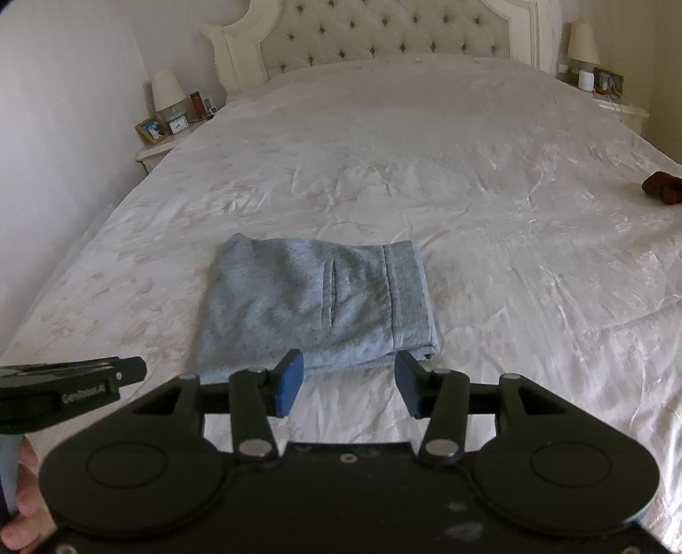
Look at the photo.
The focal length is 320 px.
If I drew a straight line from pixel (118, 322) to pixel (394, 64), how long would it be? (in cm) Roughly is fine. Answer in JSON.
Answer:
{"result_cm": 153}
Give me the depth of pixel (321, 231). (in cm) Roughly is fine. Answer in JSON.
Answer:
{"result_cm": 55}
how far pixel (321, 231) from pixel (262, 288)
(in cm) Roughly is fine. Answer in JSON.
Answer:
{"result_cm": 17}
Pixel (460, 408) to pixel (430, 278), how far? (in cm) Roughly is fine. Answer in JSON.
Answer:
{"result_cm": 38}
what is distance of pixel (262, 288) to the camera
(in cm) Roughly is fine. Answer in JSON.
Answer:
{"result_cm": 44}
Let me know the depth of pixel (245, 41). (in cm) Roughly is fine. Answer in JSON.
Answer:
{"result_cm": 131}
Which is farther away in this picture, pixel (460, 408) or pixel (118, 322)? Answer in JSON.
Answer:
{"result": "pixel (118, 322)"}
